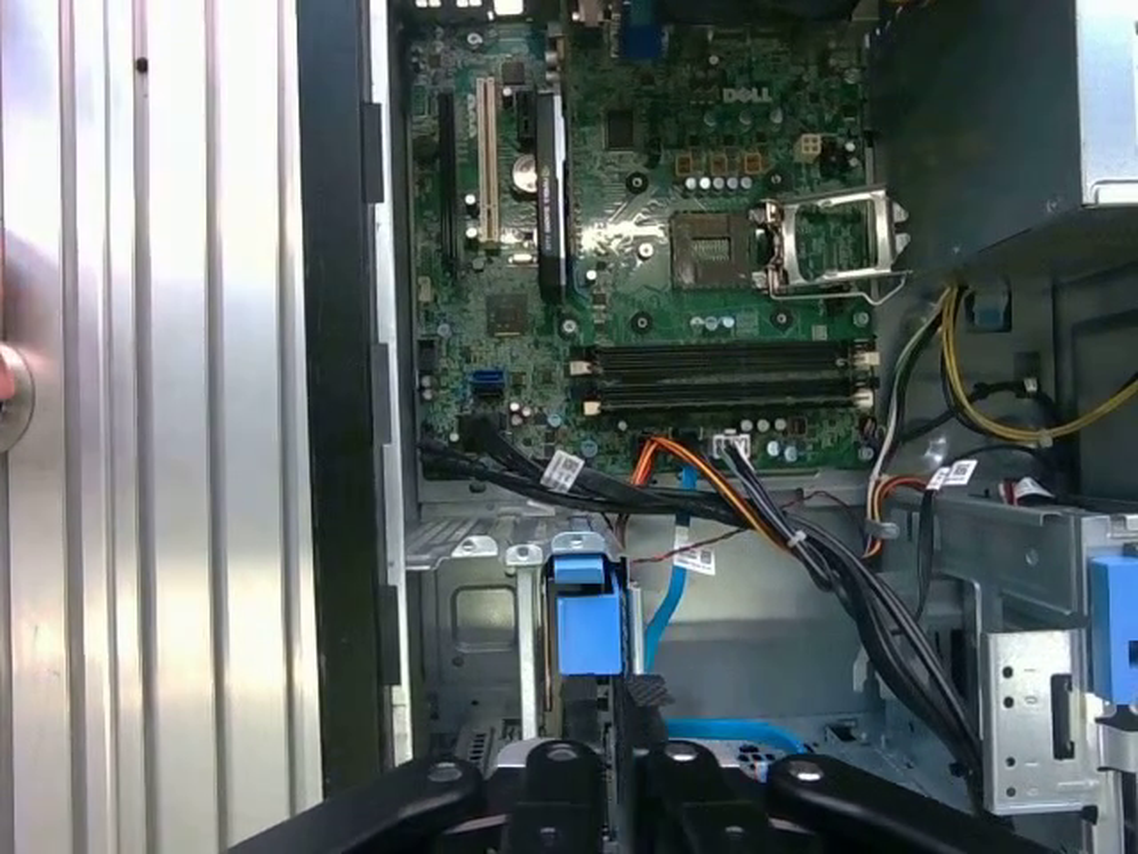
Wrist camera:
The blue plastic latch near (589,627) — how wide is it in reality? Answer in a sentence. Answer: The real-world width of the blue plastic latch near (589,627) is close to 2.1 cm.
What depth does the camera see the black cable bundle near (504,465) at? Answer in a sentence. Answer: In camera coordinates, the black cable bundle near (504,465) has a depth of 32.5 cm.
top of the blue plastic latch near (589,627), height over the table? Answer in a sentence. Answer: The top of the blue plastic latch near (589,627) is 15.9 cm above the table.
